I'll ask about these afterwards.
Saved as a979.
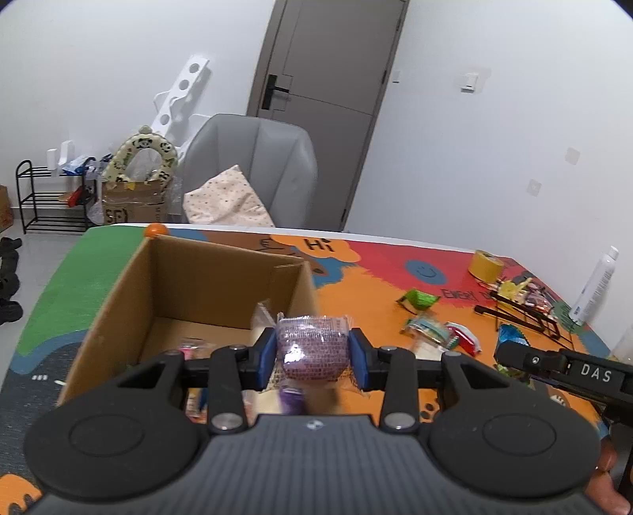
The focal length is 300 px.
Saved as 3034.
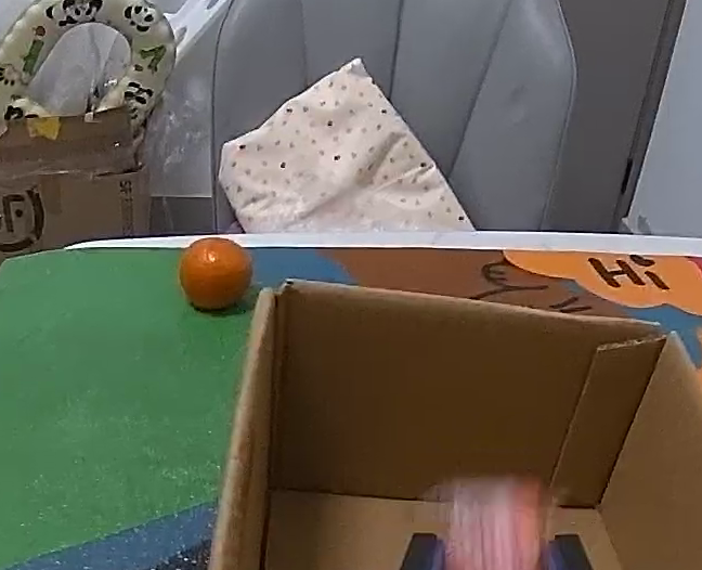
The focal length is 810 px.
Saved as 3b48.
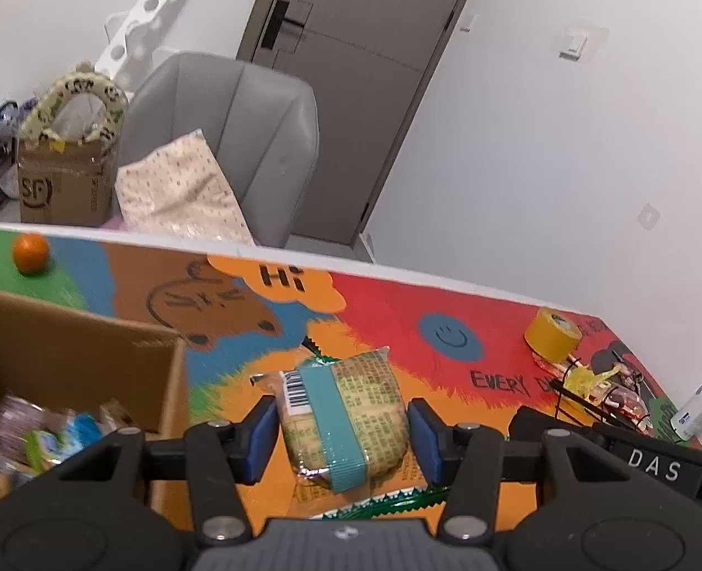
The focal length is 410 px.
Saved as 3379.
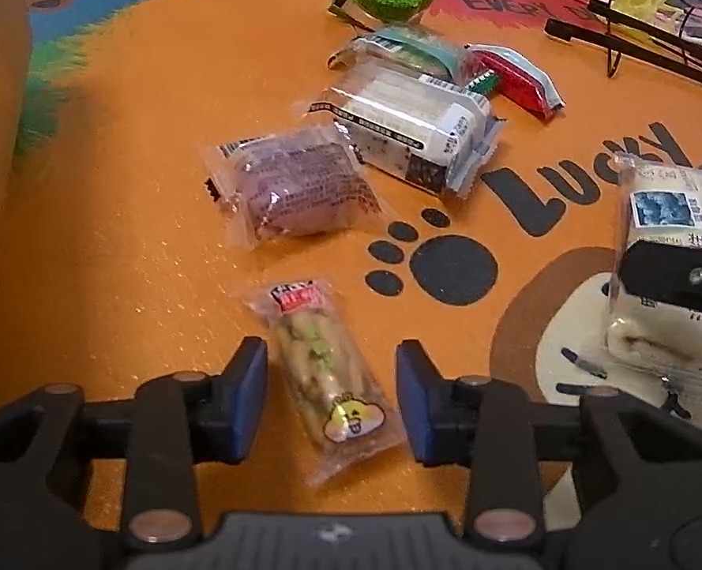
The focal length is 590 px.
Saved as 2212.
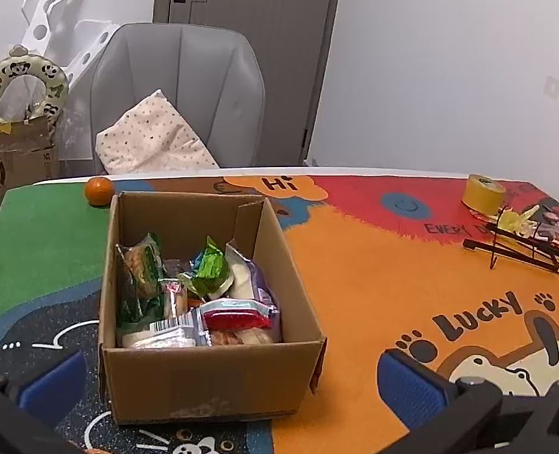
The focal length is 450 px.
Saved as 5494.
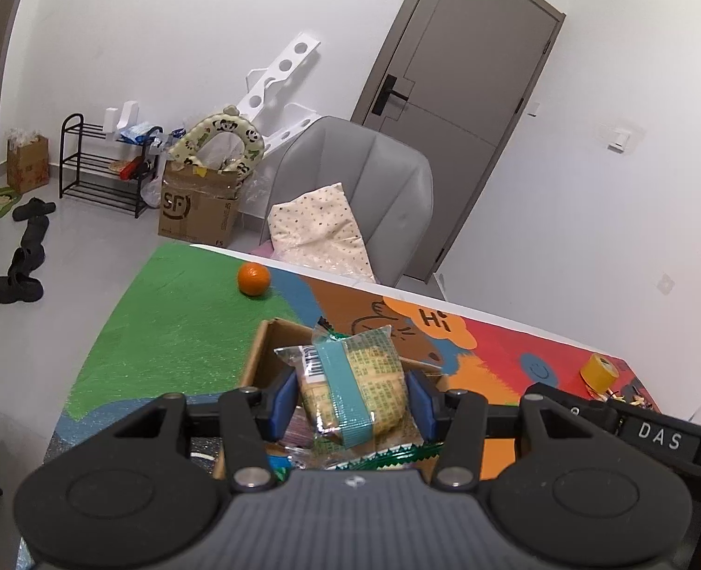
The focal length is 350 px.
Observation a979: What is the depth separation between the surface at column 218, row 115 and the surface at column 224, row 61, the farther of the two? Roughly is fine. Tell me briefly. 49 centimeters.
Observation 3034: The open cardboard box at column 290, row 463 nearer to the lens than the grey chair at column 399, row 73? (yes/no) Yes
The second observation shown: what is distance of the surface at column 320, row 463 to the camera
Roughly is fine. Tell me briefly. Estimated at 33 centimeters.
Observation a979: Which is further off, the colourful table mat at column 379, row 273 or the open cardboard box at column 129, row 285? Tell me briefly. It's the colourful table mat.
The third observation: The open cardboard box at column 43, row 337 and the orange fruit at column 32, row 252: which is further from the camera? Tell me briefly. The orange fruit is further away.
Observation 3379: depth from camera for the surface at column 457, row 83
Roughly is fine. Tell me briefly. About 28 centimeters from the camera.
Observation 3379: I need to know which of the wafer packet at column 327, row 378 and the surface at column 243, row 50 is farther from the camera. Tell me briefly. That would be the surface at column 243, row 50.
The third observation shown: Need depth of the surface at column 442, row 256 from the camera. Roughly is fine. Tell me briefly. Looks like 156 centimeters.
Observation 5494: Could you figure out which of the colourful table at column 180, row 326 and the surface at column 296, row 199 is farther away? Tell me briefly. That's the surface at column 296, row 199.
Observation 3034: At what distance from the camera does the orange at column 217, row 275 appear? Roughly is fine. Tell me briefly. It's roughly 46 centimeters from the lens.
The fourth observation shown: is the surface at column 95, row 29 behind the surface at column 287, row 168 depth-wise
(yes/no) Yes
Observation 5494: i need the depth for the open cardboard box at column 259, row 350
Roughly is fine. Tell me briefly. Close to 24 centimeters.
